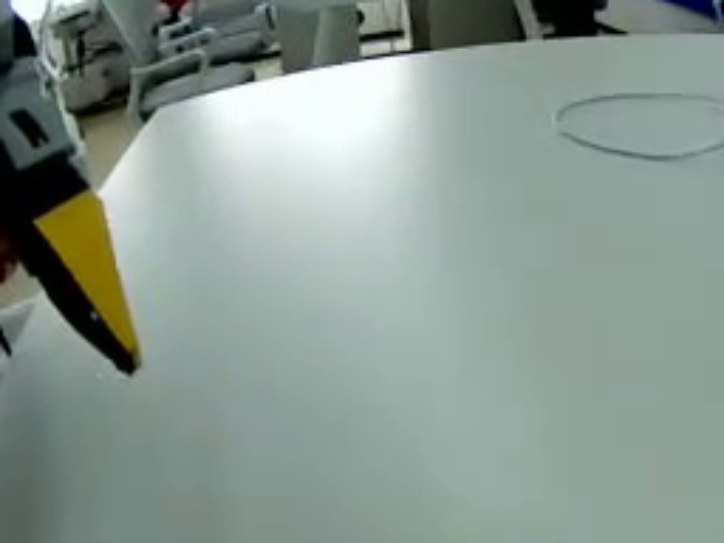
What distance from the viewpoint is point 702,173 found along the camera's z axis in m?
0.348

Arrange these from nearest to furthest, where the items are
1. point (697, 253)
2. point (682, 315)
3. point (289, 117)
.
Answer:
point (682, 315)
point (697, 253)
point (289, 117)

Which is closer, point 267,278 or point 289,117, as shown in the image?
point 267,278

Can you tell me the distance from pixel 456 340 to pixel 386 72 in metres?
0.478

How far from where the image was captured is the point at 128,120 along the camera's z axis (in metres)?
4.023

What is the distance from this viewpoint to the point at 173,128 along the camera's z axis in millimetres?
619

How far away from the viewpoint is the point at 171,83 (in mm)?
2387

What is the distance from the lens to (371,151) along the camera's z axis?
1.501 ft

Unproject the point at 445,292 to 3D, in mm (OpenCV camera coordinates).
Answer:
(40, 10, 285)

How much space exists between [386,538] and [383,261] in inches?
6.53

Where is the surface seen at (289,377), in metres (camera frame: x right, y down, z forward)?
(-0.033, 0.045, 0.256)

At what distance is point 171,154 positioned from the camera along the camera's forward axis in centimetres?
54.5

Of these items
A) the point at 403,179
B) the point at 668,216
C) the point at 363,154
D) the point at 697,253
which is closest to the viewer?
the point at 697,253

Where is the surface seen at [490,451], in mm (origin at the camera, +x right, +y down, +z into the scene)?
(43, 64, 201)

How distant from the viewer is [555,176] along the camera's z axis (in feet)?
1.226

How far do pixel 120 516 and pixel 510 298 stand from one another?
0.653 ft

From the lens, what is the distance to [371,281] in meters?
0.306

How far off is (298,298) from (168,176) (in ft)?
0.830

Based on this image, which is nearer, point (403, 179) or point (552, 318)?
point (552, 318)

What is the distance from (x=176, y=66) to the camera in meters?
2.270

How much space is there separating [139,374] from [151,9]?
409.5 cm

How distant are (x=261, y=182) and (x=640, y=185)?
270mm

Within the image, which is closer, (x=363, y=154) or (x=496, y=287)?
(x=496, y=287)
